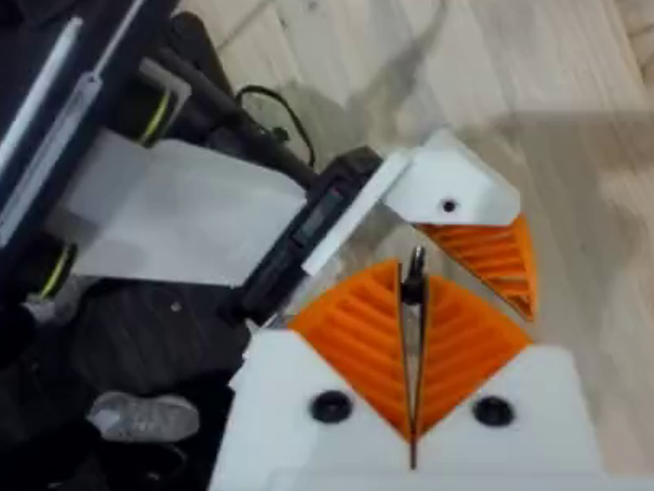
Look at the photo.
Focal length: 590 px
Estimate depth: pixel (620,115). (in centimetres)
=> 39.5
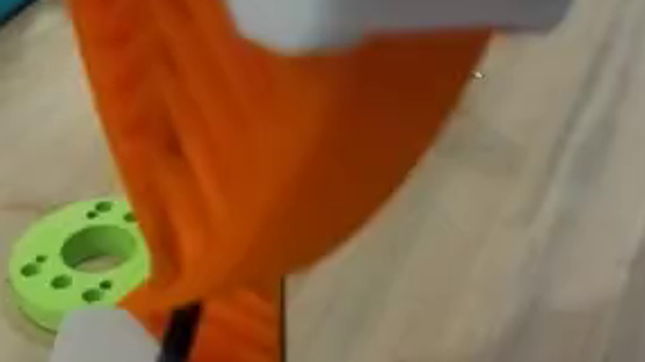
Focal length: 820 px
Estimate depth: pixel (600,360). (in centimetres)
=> 38.7
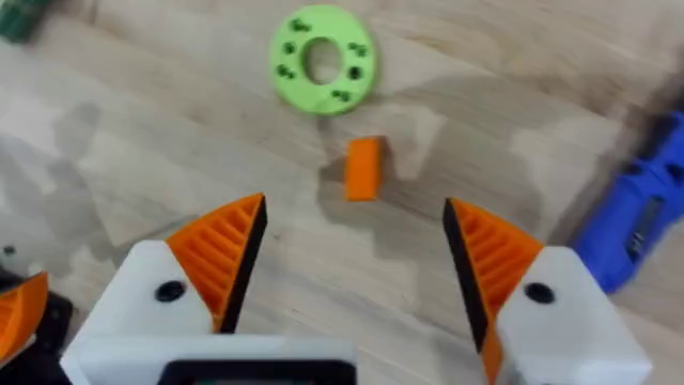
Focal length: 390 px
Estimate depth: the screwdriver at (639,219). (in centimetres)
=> 28.5
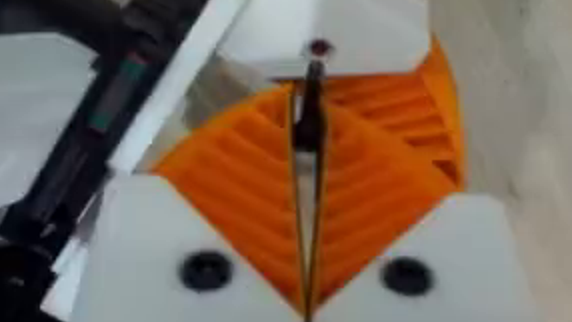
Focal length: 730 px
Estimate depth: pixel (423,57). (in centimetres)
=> 20.6
